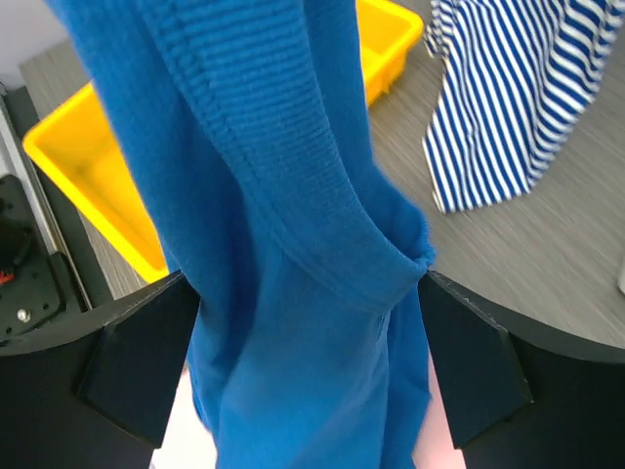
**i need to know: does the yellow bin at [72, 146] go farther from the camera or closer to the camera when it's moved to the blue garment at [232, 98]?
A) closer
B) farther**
A

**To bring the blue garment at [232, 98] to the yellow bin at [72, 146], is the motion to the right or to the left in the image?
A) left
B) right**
A

